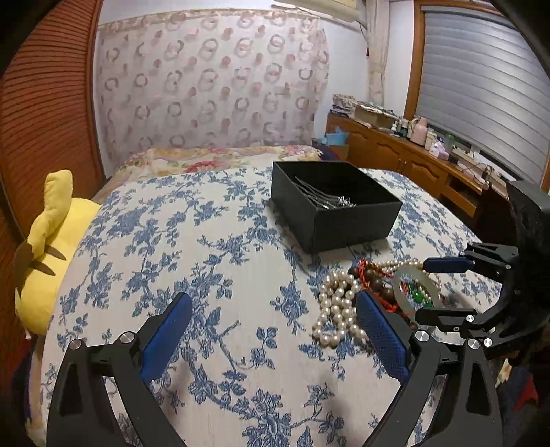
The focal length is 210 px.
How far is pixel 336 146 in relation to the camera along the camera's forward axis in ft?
5.910

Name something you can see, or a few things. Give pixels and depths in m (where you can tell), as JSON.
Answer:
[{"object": "yellow plush toy", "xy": [48, 241]}, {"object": "patterned headboard", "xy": [213, 86], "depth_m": 1.558}, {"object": "wooden sideboard", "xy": [406, 151], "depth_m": 1.269}, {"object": "black open box", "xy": [339, 206]}, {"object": "pale jade bangle", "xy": [409, 289]}, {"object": "blue floral bedspread", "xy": [213, 241], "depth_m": 0.229}]

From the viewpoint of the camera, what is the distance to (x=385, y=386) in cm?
11.5

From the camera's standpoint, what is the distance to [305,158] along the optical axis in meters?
1.298

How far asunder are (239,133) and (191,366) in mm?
2157

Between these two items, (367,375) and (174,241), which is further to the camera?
(174,241)

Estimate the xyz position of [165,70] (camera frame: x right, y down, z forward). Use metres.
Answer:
(-0.989, -1.477, 1.283)

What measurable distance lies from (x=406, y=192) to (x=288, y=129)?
194.0 cm

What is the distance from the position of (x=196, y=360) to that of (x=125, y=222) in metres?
0.214

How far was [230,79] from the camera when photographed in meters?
1.562

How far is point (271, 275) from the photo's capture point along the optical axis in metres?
0.198

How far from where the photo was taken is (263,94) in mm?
1749

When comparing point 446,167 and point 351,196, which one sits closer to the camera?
point 351,196

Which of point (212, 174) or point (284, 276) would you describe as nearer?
point (284, 276)

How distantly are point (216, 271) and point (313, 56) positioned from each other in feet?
7.702

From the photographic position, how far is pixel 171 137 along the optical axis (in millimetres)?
1725

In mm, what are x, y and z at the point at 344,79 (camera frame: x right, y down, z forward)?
(784, -1739, 1821)

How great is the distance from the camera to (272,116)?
1.918 meters
